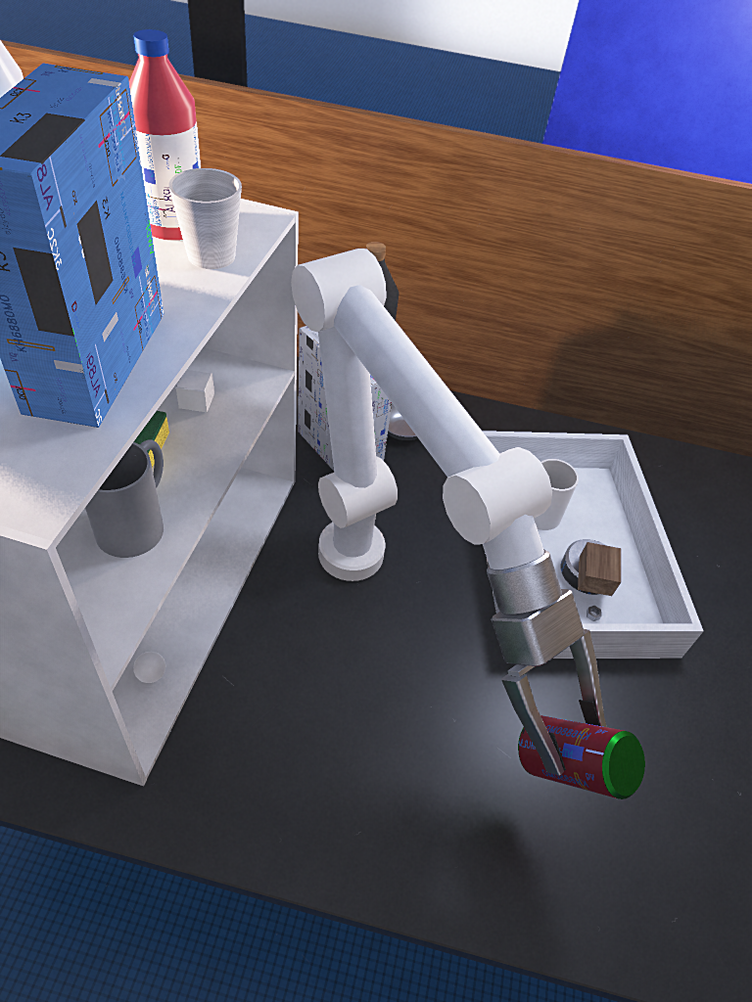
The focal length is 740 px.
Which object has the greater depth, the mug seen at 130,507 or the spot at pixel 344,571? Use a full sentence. Between the mug seen at 130,507 and the spot at pixel 344,571, the greater distance from the camera belongs to the spot at pixel 344,571.
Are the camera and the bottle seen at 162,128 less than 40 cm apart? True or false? false
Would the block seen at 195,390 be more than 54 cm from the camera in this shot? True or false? true
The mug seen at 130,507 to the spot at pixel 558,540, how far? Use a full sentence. The estimated distance from the spot at pixel 558,540 to the mug seen at 130,507 is 69.5 cm.
